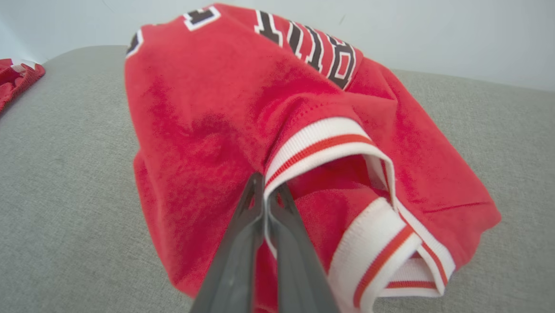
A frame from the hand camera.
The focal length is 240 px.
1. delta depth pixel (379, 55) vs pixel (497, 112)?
25.6 centimeters.
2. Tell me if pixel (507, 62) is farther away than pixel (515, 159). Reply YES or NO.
YES.
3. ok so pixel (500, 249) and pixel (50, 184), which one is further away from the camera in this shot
Pixel (50, 184).
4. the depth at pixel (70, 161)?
22.4 centimeters.
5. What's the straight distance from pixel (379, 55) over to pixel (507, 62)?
21.3 centimeters.
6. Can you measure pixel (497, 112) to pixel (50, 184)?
42.0 centimeters.
